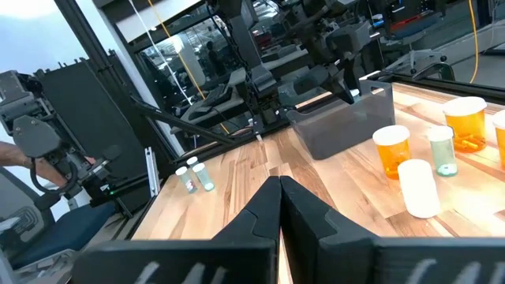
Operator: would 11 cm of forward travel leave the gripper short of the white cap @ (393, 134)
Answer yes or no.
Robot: yes
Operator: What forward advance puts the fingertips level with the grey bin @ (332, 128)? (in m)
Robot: 0.351 m
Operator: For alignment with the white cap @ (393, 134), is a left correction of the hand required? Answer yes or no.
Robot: no
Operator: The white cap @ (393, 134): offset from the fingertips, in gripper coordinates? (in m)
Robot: 0.173 m right, 0.057 m down, 0.233 m forward
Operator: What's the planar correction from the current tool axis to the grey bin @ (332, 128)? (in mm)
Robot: 124 mm right, 87 mm down
